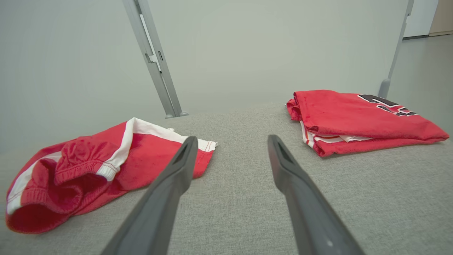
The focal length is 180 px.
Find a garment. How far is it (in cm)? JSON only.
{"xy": [84, 171], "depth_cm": 20.9}
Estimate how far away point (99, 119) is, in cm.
77.6
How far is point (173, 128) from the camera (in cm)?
39.1
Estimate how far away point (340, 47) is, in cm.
68.9
